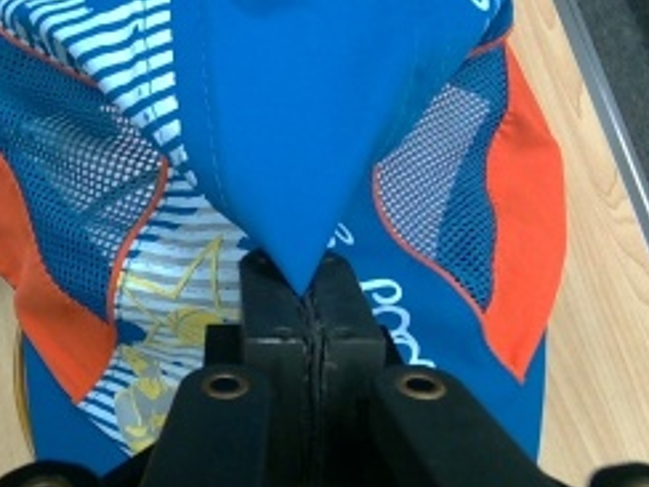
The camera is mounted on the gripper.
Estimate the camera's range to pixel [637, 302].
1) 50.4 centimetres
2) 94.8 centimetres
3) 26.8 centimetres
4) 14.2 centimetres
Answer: 1
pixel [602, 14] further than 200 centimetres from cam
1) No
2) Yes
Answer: 1
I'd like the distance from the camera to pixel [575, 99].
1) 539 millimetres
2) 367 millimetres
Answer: 1
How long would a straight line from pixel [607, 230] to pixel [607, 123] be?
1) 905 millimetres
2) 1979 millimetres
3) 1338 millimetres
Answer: 1
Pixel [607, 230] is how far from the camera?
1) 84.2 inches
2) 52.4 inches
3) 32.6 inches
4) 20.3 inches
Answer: 4
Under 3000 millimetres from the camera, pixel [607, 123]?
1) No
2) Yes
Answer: 2
